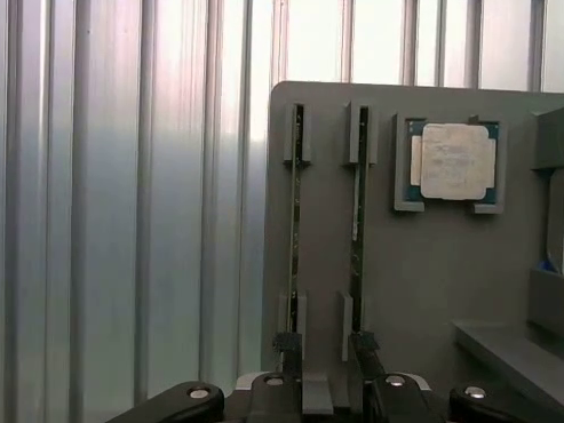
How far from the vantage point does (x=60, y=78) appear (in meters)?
0.28

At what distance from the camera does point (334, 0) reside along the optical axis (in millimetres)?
274

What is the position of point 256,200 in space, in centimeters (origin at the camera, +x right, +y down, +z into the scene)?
(-1.5, -0.7, 27.7)

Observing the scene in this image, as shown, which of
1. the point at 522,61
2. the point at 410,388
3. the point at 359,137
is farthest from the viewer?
the point at 522,61

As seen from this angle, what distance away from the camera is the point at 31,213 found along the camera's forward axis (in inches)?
10.98

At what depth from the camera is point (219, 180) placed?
277mm

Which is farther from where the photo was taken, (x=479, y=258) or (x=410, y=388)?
(x=479, y=258)

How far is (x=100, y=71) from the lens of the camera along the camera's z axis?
10.90 inches

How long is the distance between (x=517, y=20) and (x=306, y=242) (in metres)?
0.19

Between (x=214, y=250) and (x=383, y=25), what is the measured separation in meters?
0.17

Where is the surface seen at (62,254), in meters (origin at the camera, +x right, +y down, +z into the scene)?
(-0.134, 0.026, 0.279)

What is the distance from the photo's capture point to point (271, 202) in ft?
0.89

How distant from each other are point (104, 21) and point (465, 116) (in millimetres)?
226

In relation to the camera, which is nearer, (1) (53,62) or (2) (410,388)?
(2) (410,388)

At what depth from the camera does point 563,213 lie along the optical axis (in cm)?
24.5

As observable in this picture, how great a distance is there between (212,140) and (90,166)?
0.07 meters

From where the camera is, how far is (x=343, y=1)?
27.9 centimetres
